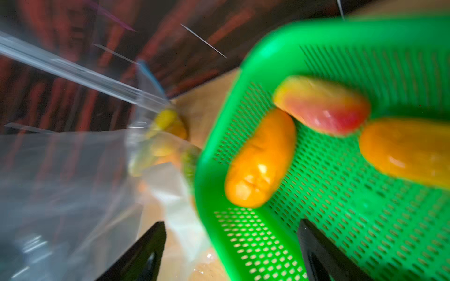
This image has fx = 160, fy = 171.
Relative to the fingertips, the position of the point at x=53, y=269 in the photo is lower.
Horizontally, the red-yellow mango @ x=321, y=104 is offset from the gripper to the right.
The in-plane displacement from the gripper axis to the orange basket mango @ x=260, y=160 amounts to 0.043 m right and 0.032 m down.
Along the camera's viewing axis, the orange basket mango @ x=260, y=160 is 0.213 m out.
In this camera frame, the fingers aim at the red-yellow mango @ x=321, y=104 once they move up.
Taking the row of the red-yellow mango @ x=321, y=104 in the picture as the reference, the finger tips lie below it.
